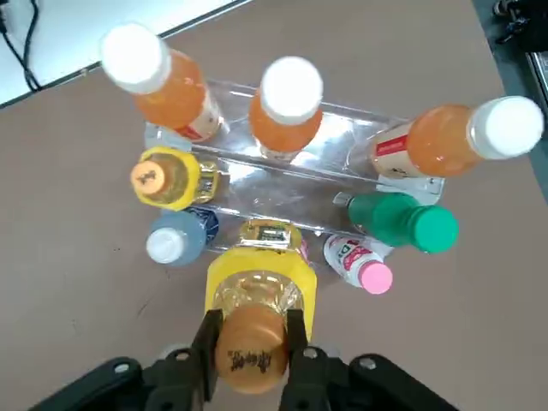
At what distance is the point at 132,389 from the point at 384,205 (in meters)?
0.333

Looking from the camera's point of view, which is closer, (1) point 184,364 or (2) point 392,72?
(1) point 184,364

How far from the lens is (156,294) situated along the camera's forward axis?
597 mm

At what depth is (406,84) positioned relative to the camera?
58.7cm

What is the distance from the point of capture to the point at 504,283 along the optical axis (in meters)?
0.618

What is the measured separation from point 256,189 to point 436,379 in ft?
1.628

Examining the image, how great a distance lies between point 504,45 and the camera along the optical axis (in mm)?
1403

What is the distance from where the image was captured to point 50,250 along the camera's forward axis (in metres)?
0.586

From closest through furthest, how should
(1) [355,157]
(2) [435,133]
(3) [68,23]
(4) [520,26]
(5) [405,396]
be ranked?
1. (5) [405,396]
2. (2) [435,133]
3. (1) [355,157]
4. (3) [68,23]
5. (4) [520,26]

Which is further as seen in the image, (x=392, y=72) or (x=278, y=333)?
(x=392, y=72)

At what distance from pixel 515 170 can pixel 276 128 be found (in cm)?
57.2

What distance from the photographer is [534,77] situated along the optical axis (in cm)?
136.5

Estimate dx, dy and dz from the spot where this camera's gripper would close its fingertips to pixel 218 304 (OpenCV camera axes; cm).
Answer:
(-1.8, -0.8, 0.2)

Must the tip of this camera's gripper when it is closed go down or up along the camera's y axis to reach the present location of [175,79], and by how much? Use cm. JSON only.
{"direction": "up", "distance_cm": 14.7}

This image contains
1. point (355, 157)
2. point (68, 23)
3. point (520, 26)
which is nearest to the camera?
point (355, 157)

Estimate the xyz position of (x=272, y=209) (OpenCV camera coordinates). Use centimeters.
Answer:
(-0.4, 0.4, 56.5)

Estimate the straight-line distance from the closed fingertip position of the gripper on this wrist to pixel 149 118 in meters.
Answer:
0.205

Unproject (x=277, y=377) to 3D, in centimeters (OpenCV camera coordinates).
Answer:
(0.1, 6.5, 12.7)

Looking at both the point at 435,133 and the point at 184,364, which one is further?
the point at 435,133

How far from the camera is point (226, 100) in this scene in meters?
0.389

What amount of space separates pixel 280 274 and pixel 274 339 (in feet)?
0.141

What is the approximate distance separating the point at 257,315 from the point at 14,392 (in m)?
0.719

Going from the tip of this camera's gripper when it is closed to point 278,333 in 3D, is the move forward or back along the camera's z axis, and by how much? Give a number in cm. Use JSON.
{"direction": "back", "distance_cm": 2.6}

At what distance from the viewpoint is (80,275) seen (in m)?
0.590

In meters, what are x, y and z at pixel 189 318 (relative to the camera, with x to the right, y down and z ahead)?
(-0.156, 0.204, 0.602)

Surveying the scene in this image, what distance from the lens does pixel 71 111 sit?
0.574m

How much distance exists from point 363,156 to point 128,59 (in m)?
0.281
